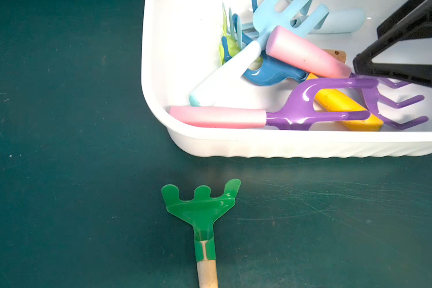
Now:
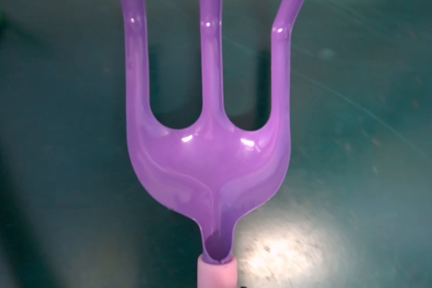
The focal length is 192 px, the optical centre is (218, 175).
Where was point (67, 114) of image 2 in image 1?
[257, 233]
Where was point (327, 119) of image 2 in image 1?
[377, 245]
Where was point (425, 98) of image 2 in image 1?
[425, 238]
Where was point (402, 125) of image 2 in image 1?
[417, 252]
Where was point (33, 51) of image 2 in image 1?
[247, 205]
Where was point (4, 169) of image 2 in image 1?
[225, 257]
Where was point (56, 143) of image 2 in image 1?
[250, 247]
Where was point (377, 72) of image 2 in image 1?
[397, 224]
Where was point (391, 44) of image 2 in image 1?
[400, 211]
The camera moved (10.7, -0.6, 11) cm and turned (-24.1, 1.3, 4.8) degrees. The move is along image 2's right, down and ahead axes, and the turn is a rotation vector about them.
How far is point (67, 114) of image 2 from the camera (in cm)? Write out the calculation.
Same point in image 1: (257, 233)
Lens distortion: small
Without the rotation = (257, 233) rotated by (24.1, -1.3, -4.8) degrees = (252, 147)
Parallax in x = 252 − 67 = 185 px
Pixels from centre = 252 − 218 = 34 px
Depth = (focal length × move right − pixels from centre × move ahead) ÷ parallax = (192 × 10.7 − 34 × 11) ÷ 185 = (2054.4 − 374) ÷ 185 = 1680.4 ÷ 185 = 9.1 cm
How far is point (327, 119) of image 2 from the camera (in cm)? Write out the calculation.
Same point in image 1: (377, 245)
Lens distortion: small, but non-square pixels can throw off triangulation
Depth by eye ≈ 10.2 cm
